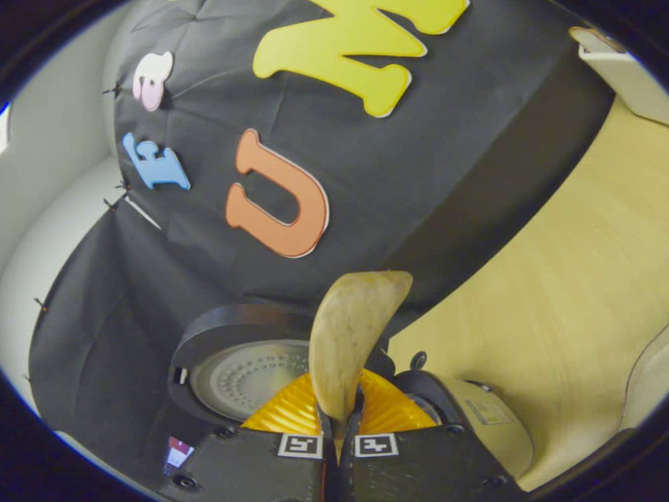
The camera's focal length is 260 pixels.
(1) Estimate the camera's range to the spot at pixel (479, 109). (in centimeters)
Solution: 32.2 centimeters.
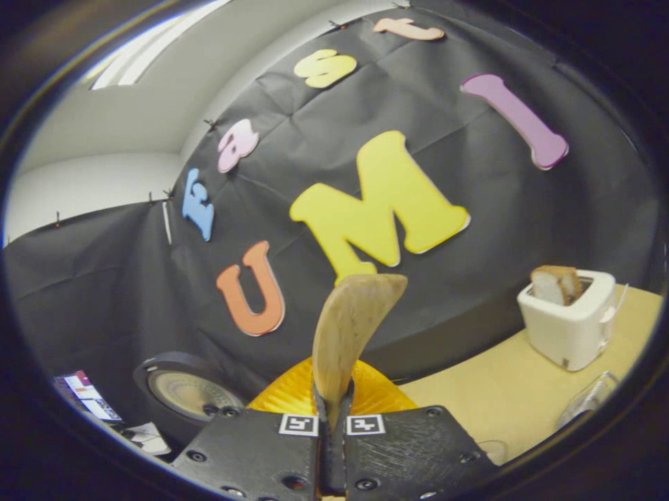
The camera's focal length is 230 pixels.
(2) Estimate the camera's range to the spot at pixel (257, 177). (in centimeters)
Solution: 68.6 centimeters.
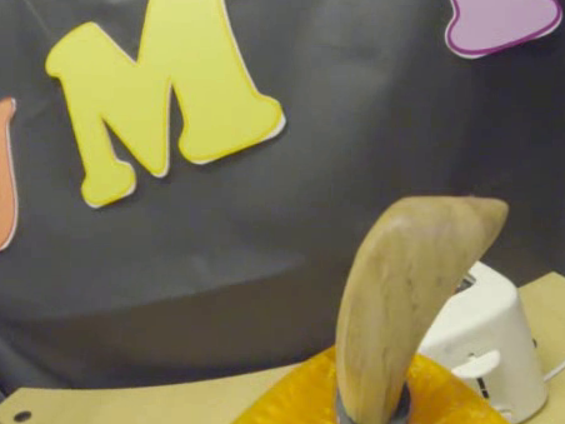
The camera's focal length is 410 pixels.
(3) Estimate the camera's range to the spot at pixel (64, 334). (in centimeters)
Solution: 63.5 centimeters.
